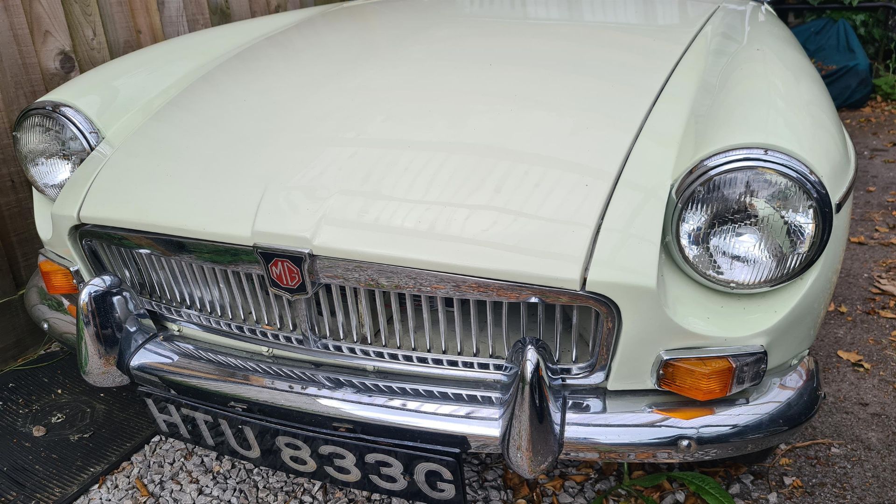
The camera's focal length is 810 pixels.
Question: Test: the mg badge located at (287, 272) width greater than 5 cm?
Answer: yes

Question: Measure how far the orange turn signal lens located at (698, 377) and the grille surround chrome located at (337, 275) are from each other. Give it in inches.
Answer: approx. 19.3 in

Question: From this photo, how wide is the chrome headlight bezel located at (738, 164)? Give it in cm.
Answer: approx. 21.2 cm

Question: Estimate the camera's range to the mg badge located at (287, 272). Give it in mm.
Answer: approx. 1103 mm

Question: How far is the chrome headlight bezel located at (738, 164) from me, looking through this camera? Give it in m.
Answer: approx. 1.044 m

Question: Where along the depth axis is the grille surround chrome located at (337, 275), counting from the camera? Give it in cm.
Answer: approx. 108.5 cm

